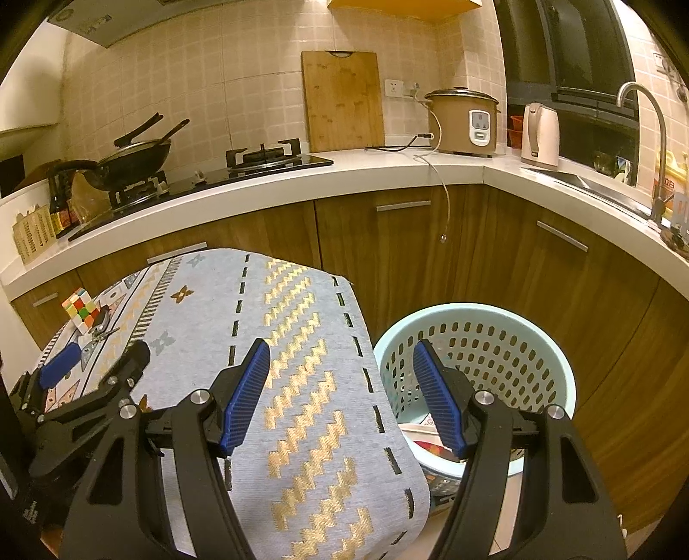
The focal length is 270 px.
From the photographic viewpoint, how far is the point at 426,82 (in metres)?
0.94

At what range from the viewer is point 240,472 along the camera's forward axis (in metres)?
0.14

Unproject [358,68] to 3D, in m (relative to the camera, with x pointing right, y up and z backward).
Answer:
(0.058, 0.865, -0.830)

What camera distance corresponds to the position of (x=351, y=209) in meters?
0.55

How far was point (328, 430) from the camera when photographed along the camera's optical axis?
177mm

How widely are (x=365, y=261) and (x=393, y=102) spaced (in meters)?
0.82

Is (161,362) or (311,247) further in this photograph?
(311,247)

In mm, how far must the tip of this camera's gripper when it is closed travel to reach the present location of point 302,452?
97

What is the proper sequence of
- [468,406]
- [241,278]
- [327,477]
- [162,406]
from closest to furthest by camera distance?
1. [468,406]
2. [327,477]
3. [162,406]
4. [241,278]

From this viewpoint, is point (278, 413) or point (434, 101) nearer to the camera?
point (278, 413)

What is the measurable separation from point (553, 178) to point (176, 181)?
122.8 centimetres

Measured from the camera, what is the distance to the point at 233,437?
0.06m

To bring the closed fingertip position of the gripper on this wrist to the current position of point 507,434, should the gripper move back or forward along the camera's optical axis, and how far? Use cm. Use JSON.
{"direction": "back", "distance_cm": 7.4}

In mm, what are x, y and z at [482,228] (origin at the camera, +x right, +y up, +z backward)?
(392, 145, -666)

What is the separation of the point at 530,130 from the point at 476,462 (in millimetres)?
1039

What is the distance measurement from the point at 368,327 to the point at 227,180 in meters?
0.53

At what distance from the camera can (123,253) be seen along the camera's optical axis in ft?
1.36

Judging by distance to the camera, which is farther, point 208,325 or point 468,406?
point 208,325

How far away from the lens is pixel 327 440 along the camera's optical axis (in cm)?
17.0

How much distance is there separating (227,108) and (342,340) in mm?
992

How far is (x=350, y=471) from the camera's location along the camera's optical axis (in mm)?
151

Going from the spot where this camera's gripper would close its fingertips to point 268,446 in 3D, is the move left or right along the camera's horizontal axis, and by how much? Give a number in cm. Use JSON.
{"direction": "left", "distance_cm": 5.7}

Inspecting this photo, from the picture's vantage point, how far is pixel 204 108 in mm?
754

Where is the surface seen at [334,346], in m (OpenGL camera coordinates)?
(-0.009, -0.063, -0.251)

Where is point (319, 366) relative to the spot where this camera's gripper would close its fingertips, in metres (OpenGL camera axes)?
(-0.023, -0.041, -0.101)

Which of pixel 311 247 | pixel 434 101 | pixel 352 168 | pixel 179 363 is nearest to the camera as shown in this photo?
pixel 179 363

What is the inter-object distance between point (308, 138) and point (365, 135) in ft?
0.77
